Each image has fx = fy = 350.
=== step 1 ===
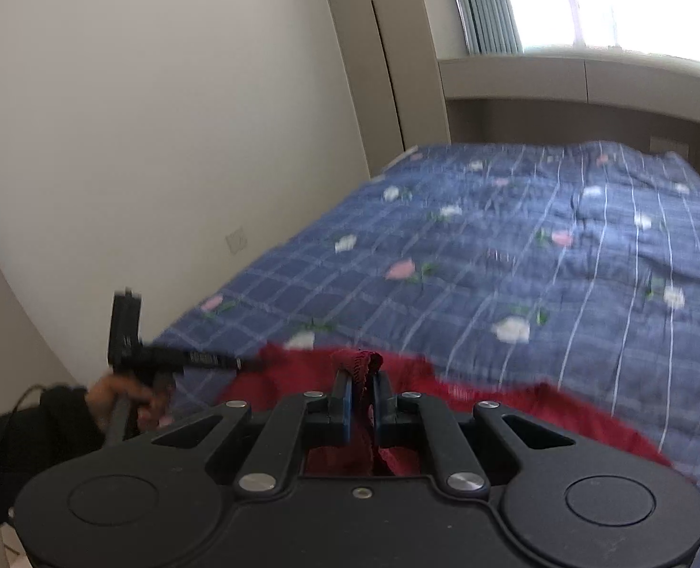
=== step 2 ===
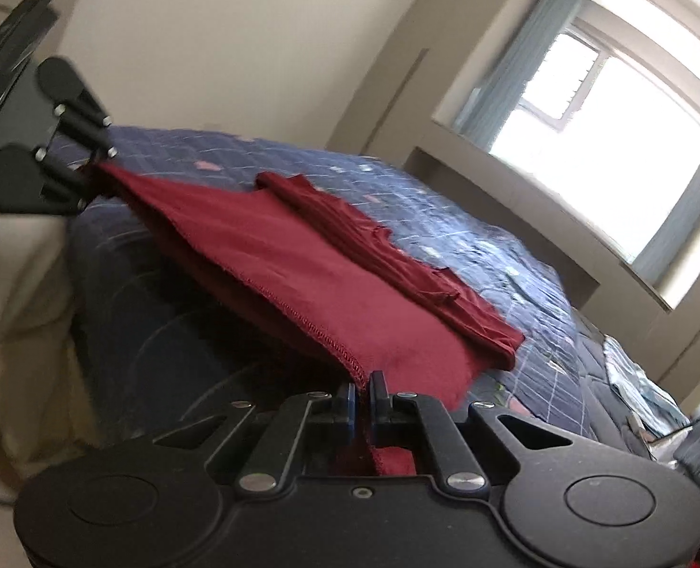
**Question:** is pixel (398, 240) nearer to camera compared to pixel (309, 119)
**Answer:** yes

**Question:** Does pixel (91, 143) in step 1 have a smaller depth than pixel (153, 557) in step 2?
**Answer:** no

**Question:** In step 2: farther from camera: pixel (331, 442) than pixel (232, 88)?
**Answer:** no

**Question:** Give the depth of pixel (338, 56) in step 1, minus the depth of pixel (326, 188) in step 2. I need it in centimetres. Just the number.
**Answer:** 88.3

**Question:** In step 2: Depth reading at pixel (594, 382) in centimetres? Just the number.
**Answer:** 72.8

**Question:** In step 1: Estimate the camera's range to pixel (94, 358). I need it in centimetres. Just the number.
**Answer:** 103.2

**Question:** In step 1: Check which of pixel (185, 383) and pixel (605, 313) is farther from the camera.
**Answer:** pixel (185, 383)

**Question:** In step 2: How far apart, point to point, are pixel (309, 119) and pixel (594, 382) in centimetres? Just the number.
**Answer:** 194.1

